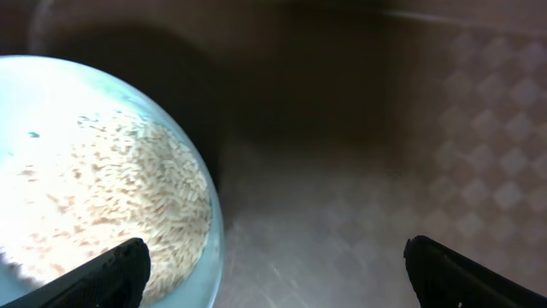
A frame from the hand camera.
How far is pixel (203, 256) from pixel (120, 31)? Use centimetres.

about 11.1 centimetres

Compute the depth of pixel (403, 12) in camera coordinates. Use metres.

about 0.131 metres

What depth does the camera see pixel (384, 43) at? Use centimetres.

about 13.2 centimetres

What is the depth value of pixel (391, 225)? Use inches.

about 5.5 inches

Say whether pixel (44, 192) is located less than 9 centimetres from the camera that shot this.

no

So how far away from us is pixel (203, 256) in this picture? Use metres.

about 0.125 metres

